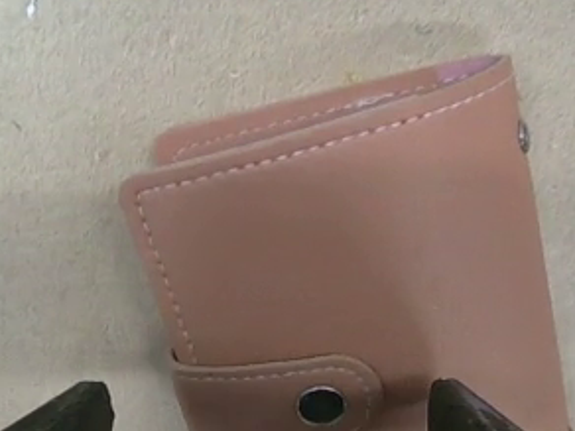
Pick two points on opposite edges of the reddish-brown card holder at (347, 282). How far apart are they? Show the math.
True span ≈ 8.0 cm
Edge pixels: (174, 377), (549, 287)
Span in the image = sqrt((549 - 174)^2 + (377 - 287)^2) = 386 px
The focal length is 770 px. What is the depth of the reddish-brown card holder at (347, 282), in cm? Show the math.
Depth = focal length * true span / span in the image = 770 * 8.0 / 386 = 16.0 cm
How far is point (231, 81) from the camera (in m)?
0.151
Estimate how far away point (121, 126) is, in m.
0.152
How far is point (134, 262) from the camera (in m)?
0.162
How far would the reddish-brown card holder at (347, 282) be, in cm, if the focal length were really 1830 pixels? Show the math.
Depth = focal length * true span / span in the image = 1830 * 8.0 / 386 = 37.9 cm
